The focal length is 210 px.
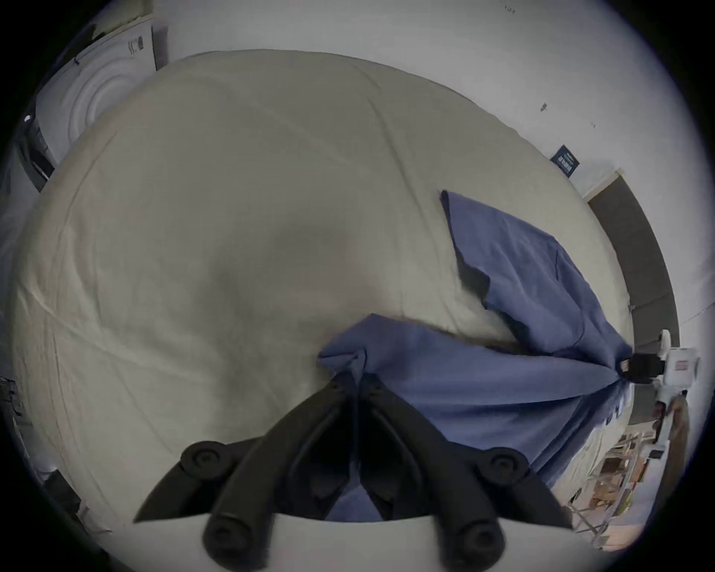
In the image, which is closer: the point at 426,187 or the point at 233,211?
the point at 233,211

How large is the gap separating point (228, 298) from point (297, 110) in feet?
0.764

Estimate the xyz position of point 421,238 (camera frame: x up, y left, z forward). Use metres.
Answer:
(0.039, -0.051, 0.160)

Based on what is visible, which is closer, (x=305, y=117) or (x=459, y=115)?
(x=305, y=117)

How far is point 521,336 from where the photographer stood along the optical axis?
16.9 centimetres

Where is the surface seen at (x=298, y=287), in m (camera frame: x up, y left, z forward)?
(0.000, 0.036, 0.124)

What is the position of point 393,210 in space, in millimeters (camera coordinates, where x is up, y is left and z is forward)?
(62, -28, 162)

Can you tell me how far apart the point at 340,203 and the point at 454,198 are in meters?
0.120

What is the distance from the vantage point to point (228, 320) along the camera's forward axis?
0.107 metres

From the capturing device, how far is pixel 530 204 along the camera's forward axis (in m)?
0.259

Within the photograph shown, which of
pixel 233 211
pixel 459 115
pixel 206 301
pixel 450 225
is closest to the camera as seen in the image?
pixel 206 301

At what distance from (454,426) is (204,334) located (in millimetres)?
194

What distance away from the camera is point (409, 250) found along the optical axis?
15.3 cm

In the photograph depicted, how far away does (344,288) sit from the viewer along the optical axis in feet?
0.428

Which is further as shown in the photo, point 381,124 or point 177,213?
point 381,124

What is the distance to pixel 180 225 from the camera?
0.116 metres

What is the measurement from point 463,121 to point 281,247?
47.0 centimetres

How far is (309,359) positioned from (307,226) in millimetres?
86

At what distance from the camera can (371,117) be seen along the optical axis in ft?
0.705

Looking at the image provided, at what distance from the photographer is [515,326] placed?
17.2 centimetres

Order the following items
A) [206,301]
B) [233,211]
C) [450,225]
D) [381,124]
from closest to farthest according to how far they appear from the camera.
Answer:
[206,301] < [233,211] < [450,225] < [381,124]

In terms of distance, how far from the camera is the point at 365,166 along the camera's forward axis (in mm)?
173

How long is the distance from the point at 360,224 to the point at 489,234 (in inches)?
5.60
